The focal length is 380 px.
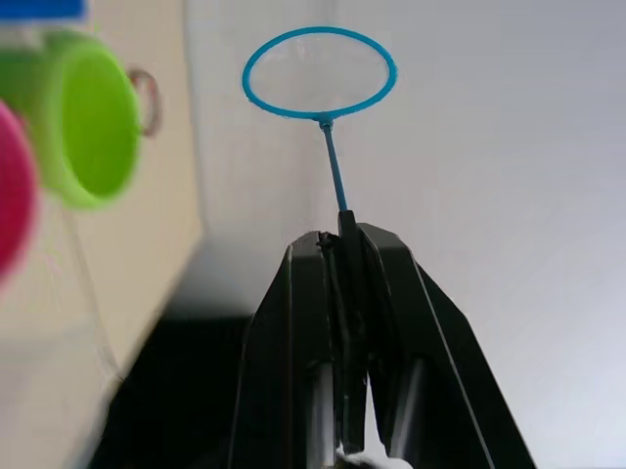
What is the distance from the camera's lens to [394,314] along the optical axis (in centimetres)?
6.3

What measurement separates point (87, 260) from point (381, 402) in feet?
1.474

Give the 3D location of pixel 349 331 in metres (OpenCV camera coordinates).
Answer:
(0.006, 0.017, 0.067)

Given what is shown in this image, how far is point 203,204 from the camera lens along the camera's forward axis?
0.843 meters

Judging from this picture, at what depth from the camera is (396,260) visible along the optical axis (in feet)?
0.241

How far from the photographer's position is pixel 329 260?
0.263ft

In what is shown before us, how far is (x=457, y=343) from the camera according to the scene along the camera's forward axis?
0.202 ft

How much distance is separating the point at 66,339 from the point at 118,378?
0.510 feet

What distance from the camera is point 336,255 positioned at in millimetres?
82

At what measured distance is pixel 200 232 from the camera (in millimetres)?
838

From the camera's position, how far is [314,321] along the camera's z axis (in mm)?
62

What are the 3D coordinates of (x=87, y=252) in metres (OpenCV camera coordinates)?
(-0.253, 0.024, 0.426)

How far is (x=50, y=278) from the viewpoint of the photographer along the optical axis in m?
0.365

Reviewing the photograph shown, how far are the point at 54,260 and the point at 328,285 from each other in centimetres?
38.8

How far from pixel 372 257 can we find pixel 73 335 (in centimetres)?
44.8

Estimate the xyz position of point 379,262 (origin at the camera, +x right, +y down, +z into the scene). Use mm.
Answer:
(12, 6, 73)
